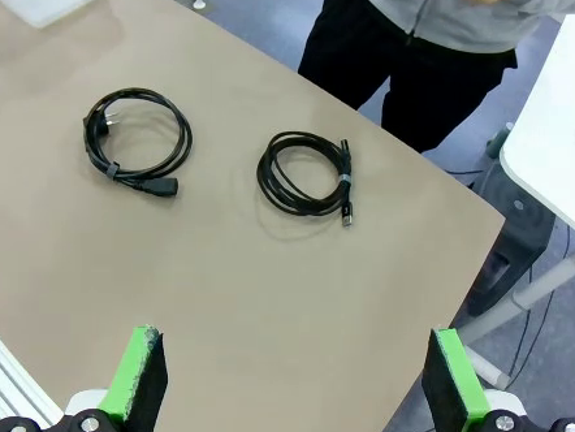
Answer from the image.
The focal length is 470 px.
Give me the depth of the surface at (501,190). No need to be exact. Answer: It's about 52 in away.
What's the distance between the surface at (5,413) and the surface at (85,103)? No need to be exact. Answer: That's roughly 18 in.
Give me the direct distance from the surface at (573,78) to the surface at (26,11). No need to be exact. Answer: The distance is about 45 in.
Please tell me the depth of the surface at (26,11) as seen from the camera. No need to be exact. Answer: Somewhere near 27 in.
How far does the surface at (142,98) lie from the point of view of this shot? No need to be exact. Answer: I'd say 26 in.
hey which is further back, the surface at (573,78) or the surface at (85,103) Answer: That's the surface at (573,78).
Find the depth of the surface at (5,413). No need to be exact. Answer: Roughly 17 in.
